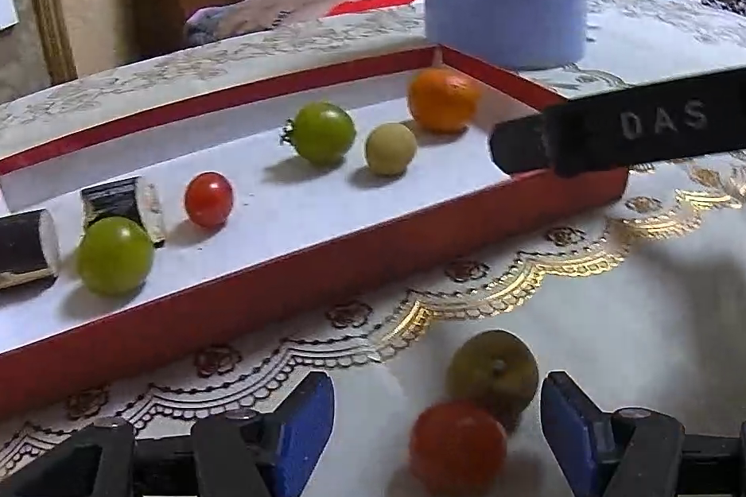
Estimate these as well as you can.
- If the robot kept only the right half of the image, would the red cherry tomato @ (207, 199) still be visible?
(A) yes
(B) no
- B
- If the red cherry tomato @ (207, 199) and the olive-green fruit @ (494, 370) swapped places, which way would the red cherry tomato @ (207, 199) have to move across the image, left or right?
(A) left
(B) right
- B
- Measuring x from the photo's centre, increasing to the left, is the red-walled tray @ (254, 306)'s horizontal error positive or negative?
(A) positive
(B) negative
- A
